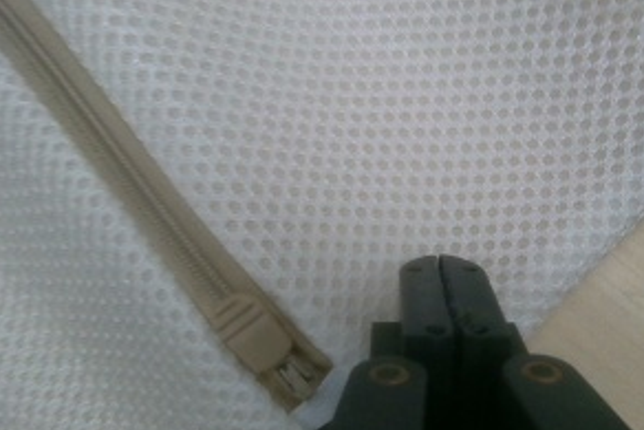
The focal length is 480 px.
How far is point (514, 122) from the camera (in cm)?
10.6
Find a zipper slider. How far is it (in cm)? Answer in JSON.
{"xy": [256, 338], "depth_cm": 9.8}
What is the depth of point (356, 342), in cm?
9.8
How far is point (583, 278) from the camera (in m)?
0.121
